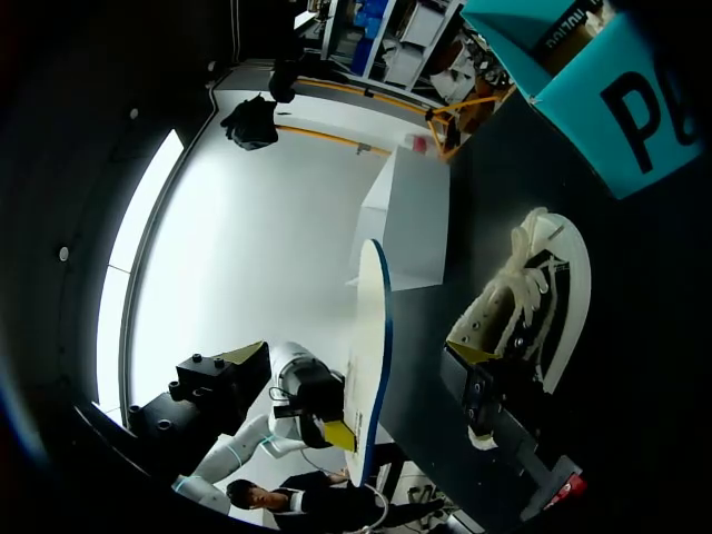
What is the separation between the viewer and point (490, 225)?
0.33m

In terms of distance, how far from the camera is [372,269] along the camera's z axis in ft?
0.62

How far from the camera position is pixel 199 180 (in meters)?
1.63

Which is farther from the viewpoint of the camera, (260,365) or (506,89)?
(506,89)

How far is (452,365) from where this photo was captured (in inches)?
3.67

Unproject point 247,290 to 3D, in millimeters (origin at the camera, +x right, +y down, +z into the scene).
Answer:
(-781, 190, 1535)

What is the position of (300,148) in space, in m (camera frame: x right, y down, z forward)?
(-0.504, -1.029, 1.871)

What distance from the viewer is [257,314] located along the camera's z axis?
4.974ft

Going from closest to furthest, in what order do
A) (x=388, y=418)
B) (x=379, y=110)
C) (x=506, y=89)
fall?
(x=388, y=418) → (x=506, y=89) → (x=379, y=110)

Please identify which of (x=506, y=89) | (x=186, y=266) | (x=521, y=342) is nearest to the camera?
(x=521, y=342)

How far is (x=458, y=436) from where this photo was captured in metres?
0.26

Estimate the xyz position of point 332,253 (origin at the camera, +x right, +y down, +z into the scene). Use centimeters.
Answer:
(-18.7, -8.2, 172.1)

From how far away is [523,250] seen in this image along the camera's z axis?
0.560 ft

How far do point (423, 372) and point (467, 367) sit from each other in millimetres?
396

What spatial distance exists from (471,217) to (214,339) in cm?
172.2

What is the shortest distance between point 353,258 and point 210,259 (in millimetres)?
1307

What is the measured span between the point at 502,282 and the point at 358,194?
1791mm

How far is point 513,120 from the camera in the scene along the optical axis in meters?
0.28

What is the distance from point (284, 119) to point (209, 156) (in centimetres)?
84.6

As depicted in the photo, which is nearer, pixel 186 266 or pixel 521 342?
pixel 521 342

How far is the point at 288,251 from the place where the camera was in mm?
1656

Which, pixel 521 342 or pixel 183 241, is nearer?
pixel 521 342

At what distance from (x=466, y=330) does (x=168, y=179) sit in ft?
7.52
